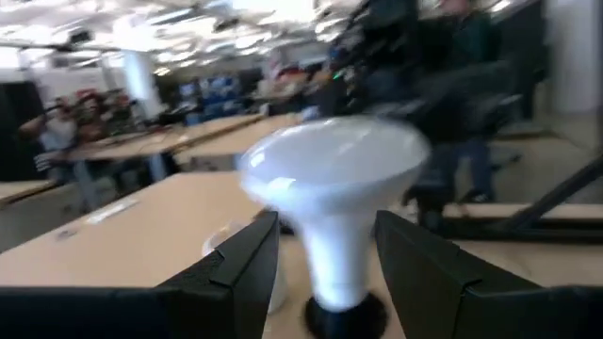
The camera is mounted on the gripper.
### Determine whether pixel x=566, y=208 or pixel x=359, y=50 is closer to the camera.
pixel x=359, y=50

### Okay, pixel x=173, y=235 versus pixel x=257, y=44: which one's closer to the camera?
pixel x=173, y=235

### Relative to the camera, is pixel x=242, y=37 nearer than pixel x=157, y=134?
No.

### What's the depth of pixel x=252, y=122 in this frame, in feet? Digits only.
10.8

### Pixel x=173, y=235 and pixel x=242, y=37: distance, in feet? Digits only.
17.2

